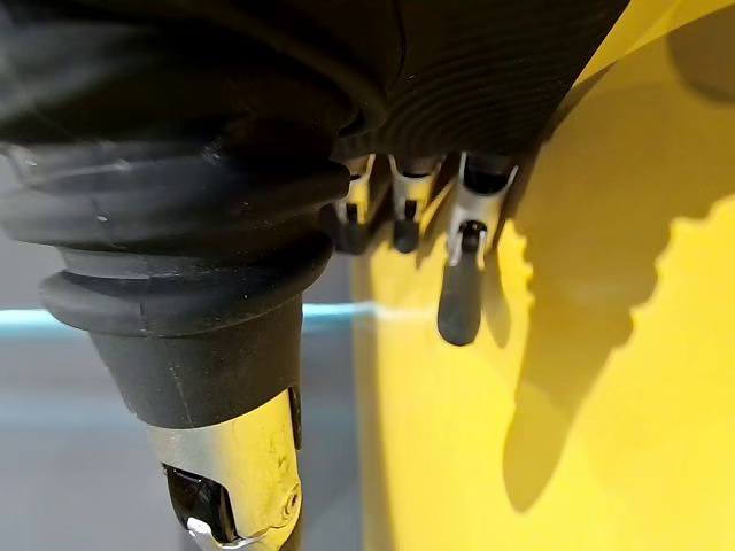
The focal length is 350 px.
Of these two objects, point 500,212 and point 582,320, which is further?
point 500,212

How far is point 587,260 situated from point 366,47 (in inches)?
3.84

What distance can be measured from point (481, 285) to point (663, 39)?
0.094 m

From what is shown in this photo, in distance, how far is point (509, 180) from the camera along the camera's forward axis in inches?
5.69

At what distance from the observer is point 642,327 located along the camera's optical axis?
0.095m

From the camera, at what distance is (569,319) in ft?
0.401

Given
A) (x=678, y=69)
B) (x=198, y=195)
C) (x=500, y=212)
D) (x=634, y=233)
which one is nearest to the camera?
(x=198, y=195)

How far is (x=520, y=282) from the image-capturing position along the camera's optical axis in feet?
0.466

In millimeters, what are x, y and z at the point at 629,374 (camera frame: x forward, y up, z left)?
(98, -24, -77)

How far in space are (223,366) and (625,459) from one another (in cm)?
11.3

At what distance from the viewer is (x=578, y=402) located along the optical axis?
0.387 ft

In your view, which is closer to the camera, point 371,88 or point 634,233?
point 371,88

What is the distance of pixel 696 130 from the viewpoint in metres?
0.071

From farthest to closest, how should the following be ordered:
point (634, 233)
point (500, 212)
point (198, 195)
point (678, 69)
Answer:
point (500, 212) → point (634, 233) → point (678, 69) → point (198, 195)

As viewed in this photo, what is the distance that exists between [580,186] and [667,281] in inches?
1.72

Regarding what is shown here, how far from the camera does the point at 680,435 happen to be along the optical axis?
5.0 centimetres

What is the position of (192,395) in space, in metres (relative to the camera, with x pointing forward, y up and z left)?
(0.074, -0.023, 0.035)

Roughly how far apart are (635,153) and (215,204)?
12.2 cm

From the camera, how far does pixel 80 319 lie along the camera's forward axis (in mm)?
69

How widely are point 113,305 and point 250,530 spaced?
0.219ft

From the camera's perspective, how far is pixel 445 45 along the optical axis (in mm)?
69

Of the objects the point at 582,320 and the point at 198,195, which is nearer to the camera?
the point at 198,195

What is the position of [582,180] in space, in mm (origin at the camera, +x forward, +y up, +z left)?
(119, 37, -77)
